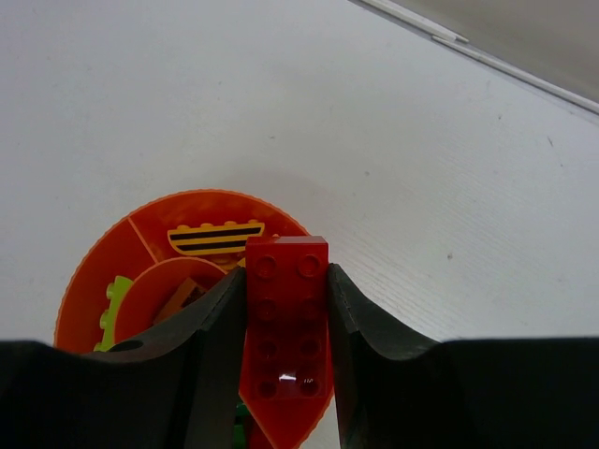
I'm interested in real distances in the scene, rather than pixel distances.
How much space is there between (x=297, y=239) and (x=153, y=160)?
213 millimetres

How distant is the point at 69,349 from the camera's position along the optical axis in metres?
0.18

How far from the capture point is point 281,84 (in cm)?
32.8

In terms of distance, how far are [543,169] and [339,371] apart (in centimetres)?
27.9

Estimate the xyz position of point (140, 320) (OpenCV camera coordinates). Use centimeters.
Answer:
(-7.5, 4.3, 17.1)

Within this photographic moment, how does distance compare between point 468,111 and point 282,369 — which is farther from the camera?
point 468,111

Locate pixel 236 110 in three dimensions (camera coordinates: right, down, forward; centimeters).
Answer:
(-5.7, -10.1, 32.2)

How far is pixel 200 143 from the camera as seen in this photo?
31.5cm

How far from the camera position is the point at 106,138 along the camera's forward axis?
32.0 cm

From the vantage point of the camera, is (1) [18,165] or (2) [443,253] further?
(1) [18,165]

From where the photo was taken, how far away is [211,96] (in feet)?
1.07

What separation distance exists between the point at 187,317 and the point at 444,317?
222 mm

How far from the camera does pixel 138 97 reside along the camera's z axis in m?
0.33

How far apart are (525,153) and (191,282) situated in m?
0.28

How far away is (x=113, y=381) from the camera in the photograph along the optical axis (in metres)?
0.04

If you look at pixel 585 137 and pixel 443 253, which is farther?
pixel 585 137

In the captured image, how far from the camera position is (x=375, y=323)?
8.7cm
